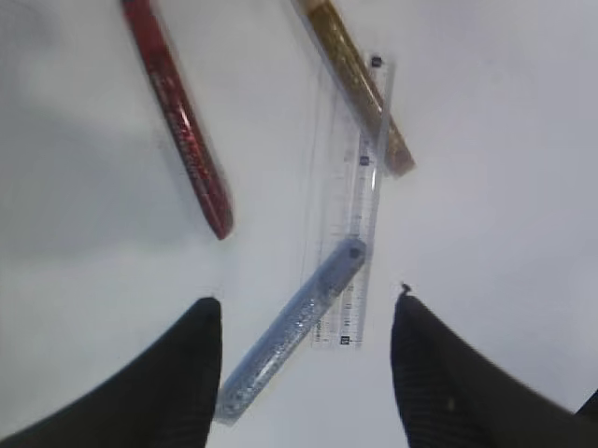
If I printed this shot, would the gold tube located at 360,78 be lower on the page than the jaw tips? no
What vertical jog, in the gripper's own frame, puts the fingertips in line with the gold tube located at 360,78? up by 0.050 m
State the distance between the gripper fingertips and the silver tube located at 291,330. 0.143 m
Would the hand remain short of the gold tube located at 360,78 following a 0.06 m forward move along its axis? yes
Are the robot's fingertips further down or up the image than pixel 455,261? down
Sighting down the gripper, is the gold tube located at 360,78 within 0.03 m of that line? no
